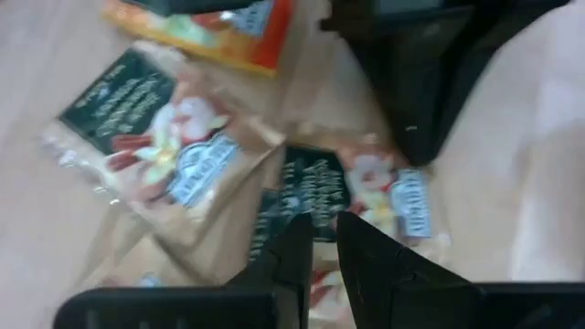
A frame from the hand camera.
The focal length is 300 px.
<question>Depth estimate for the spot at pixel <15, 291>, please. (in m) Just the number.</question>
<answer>0.108</answer>
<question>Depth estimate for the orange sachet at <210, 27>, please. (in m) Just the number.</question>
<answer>0.129</answer>
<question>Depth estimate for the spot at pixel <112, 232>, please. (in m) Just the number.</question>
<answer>0.115</answer>
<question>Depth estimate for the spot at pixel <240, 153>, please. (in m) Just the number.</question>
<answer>0.127</answer>
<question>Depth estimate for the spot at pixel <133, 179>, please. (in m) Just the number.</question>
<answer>0.118</answer>
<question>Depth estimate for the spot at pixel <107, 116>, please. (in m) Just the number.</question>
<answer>0.119</answer>
